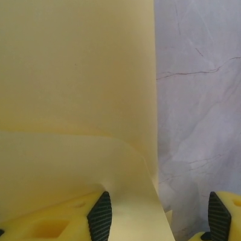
* **side shift to align with the paper located at 58,89:** 3.0 cm left
* **fingers-to-paper located at 58,89 vertical offset, gripper frame:** 4.8 cm up
* **depth at the paper located at 58,89:** 7.0 cm
